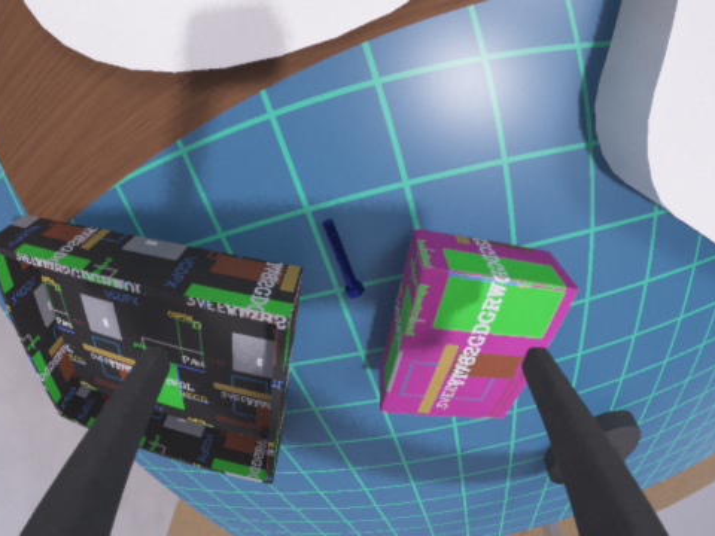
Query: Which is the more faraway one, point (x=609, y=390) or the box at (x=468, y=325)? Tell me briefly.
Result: My answer is point (x=609, y=390).
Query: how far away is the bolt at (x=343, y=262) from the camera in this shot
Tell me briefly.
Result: 0.161 metres from the camera.
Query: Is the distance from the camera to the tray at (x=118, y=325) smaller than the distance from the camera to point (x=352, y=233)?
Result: no
